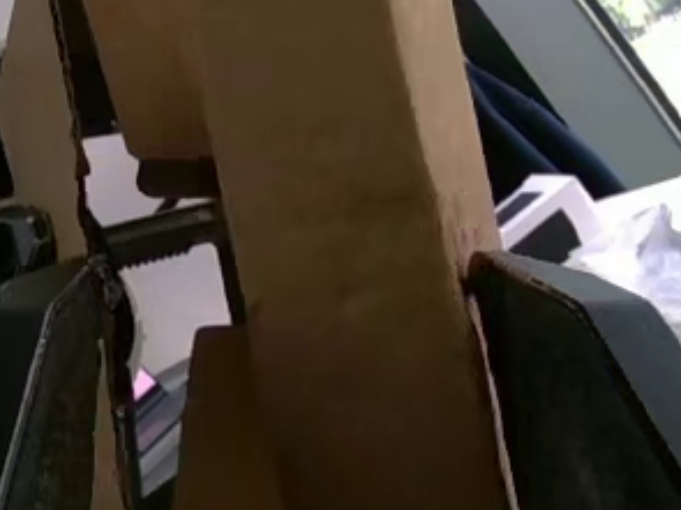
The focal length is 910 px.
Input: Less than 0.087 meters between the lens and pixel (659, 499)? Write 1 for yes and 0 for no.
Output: 1
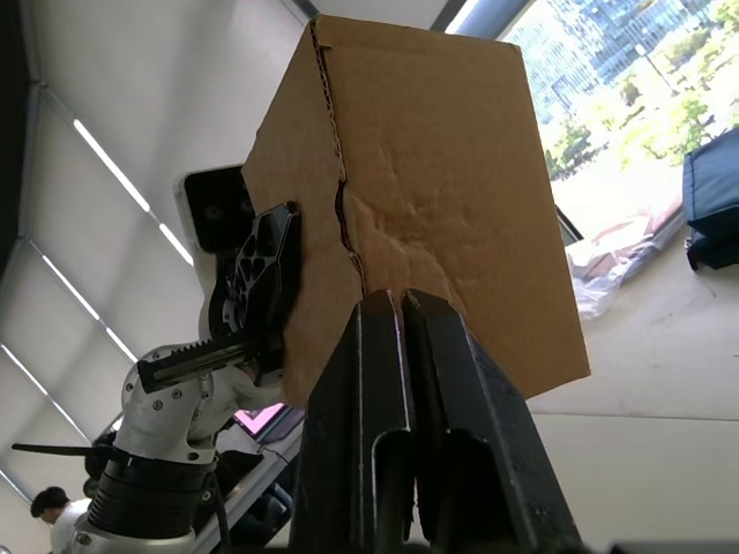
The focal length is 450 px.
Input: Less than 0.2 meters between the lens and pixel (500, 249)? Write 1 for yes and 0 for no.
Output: 1
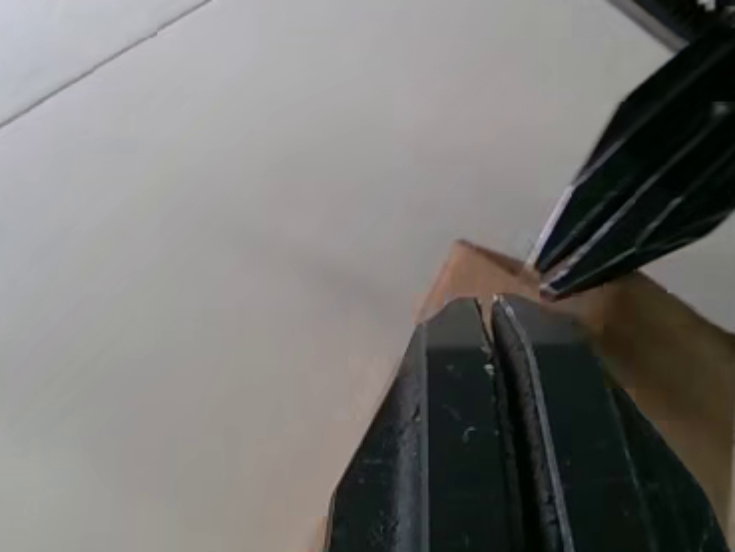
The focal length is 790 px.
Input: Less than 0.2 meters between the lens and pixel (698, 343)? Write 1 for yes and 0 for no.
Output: 1
